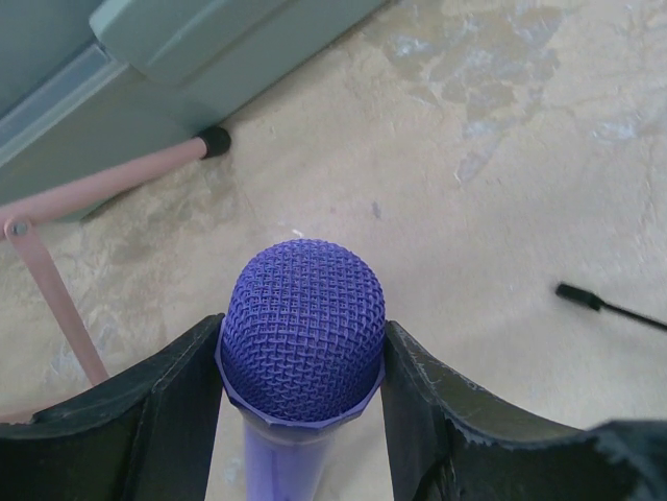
Q: what depth is the spot at 47,245 at
Answer in centimeters. Number only.
A: 35.8
Q: Estimate how far from the lens the spot at 414,246 is. Answer in centimeters. Number only.
A: 27.6
Q: What's the 3D distance the spot at 14,193 to the spot at 117,434 (centimeters)? Number only.
A: 25.6
Q: How far into the scene is the spot at 255,451, counting from the camera (centimeters)? Number only.
A: 16.0
Q: Can you tell how far the spot at 117,434 is from the camera (centimeters)? Number only.
A: 6.7
Q: Next: depth of the spot at 14,193 minus depth of the spot at 334,407. Answer in centimeters. Number only.
A: 14.4
Q: How far away from the viewer does the spot at 661,210 sit (centimeters)? Number only.
A: 24.1
